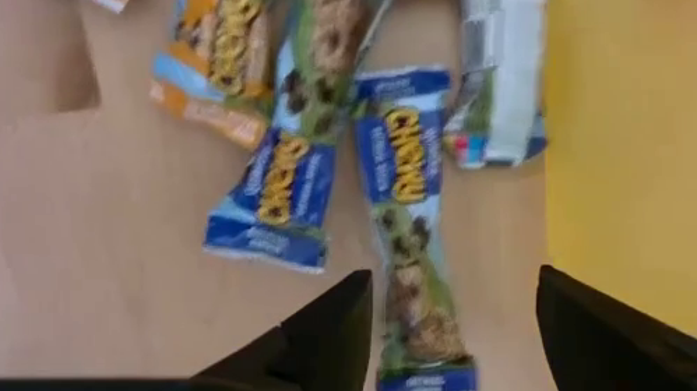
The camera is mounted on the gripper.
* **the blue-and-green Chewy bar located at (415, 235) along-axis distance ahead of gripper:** 5.6 cm.
